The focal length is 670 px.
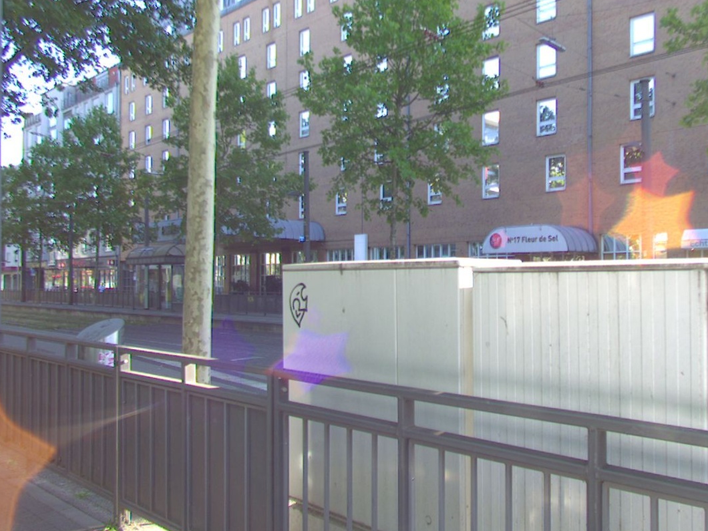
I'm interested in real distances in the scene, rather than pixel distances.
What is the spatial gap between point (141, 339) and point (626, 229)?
67.8 ft

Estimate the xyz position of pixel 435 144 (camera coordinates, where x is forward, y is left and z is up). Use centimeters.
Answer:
(1934, -238, 343)

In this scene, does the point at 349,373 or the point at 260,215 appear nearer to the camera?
the point at 349,373

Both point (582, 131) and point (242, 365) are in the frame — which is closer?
point (242, 365)

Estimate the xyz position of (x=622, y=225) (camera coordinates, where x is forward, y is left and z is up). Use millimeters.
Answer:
(29089, -12038, 1754)

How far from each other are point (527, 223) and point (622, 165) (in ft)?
17.9

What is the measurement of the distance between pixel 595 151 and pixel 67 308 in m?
30.0

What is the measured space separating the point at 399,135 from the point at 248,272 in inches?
1271

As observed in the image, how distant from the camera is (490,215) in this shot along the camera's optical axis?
113 feet

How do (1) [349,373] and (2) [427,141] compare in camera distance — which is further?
(2) [427,141]

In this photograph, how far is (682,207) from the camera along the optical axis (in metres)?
27.2

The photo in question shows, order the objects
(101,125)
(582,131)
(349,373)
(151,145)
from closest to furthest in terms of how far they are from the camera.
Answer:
(349,373), (582,131), (101,125), (151,145)

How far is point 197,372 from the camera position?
420 inches

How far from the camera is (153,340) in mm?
20153

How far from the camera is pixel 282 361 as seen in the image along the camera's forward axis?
46.4 ft

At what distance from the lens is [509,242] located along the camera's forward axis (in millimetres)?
30254

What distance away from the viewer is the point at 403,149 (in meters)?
20.6

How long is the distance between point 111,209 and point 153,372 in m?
32.5

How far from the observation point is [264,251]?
4929 cm

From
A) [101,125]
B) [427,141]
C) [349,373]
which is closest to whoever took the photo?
[349,373]

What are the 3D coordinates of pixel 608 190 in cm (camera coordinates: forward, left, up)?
(2964, -1163, 332)

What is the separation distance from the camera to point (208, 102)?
4345 millimetres

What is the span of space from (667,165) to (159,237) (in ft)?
105
